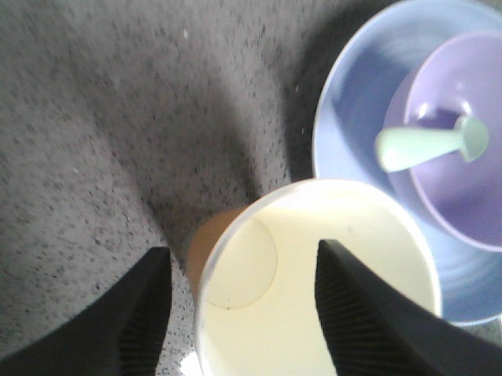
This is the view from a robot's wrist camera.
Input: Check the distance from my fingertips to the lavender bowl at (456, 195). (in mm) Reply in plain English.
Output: roughly 220 mm
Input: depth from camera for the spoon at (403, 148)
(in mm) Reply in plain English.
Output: That's 195 mm.
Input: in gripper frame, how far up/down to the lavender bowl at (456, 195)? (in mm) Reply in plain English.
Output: It's 48 mm down in the gripper's frame.
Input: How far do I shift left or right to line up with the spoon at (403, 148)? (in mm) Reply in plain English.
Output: 80 mm to the right, roughly.
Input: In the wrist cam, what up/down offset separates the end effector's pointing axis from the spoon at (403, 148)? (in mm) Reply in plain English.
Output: Nudge it 10 mm up.
